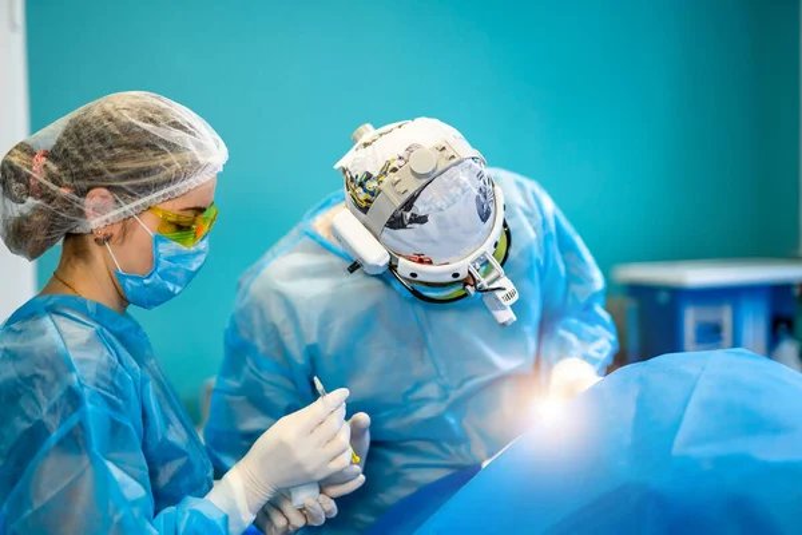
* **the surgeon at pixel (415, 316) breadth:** 0.54m
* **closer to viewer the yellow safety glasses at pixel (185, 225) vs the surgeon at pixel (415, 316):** the yellow safety glasses
